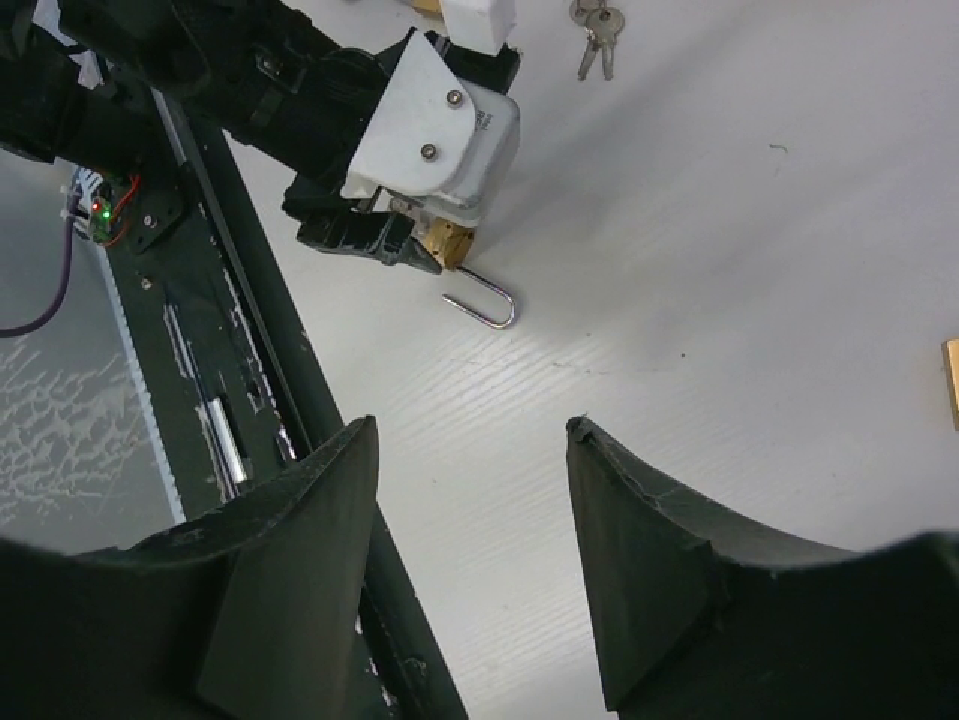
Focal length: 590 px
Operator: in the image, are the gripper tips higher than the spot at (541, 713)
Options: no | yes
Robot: yes
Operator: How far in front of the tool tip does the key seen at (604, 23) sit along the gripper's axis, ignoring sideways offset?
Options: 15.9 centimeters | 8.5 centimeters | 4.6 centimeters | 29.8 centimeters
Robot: 29.8 centimeters
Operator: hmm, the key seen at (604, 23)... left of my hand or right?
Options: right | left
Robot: right
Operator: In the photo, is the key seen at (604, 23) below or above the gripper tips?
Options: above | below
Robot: above
